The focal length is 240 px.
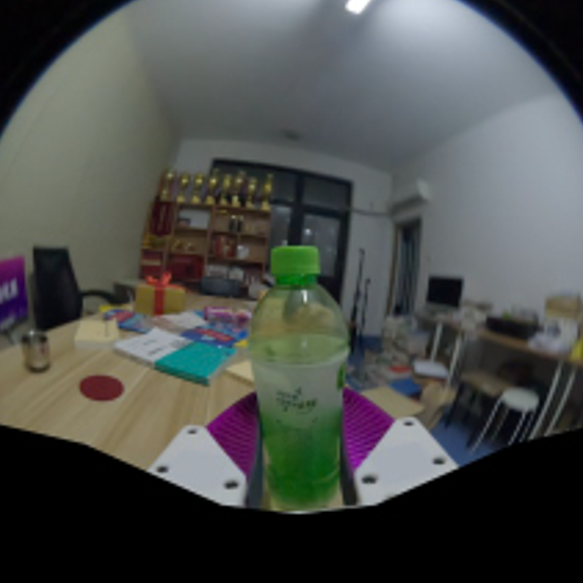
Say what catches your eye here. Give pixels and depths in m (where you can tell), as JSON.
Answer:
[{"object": "green plastic bottle", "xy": [299, 374], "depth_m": 0.096}, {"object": "counter", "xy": [73, 402]}]

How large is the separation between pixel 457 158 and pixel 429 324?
219.4cm

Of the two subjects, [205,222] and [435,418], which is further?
[205,222]

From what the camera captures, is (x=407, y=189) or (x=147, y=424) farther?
(x=407, y=189)

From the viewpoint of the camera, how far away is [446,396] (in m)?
1.342

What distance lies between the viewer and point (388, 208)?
3801mm

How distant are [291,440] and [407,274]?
384.7cm

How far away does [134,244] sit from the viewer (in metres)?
2.643

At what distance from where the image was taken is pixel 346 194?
372.5 cm

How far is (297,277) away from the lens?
0.347 ft

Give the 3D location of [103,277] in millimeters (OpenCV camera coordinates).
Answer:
(-2047, -156, 2013)

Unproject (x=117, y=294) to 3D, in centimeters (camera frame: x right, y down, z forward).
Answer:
(-213.7, 2.6, 238.2)

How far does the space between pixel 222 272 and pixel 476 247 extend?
3.123 meters

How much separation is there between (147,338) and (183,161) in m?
3.683

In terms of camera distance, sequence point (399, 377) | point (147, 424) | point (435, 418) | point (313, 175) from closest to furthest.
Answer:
point (147, 424) → point (435, 418) → point (399, 377) → point (313, 175)

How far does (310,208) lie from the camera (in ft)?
11.938

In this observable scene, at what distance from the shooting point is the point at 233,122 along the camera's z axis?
2716 mm

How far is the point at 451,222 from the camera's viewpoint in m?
2.304
